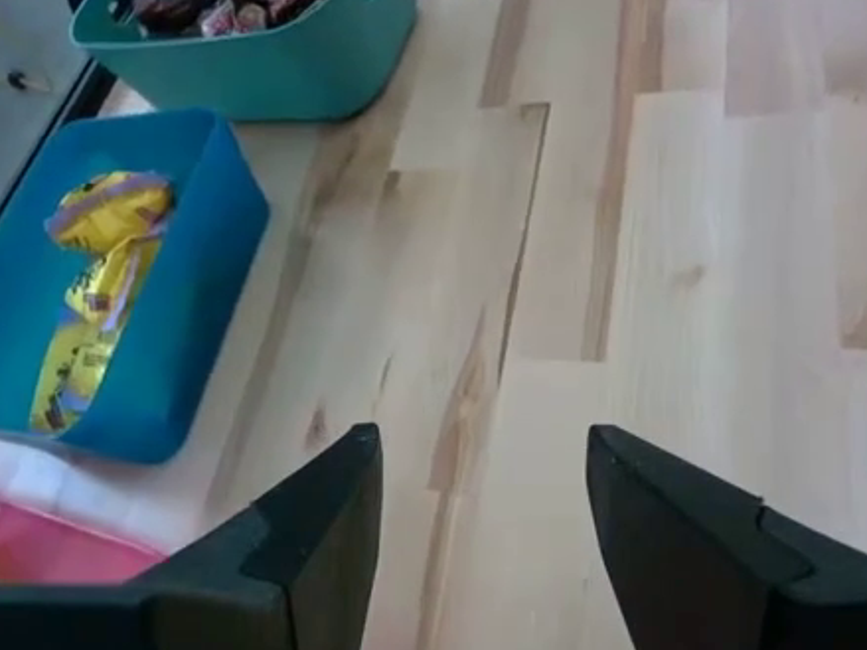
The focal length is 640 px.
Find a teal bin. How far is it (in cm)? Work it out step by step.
Pixel: (307, 70)
Endpoints: (87, 49), (401, 49)
Span in the image = 401 - 87 = 314 px
Physical span ≈ 18.7 cm
Depth = focal length * physical span / span in the image = 640 * 18.7 / 314 = 38.1 cm
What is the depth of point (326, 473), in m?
0.085
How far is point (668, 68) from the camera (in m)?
0.333
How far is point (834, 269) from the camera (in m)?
0.257
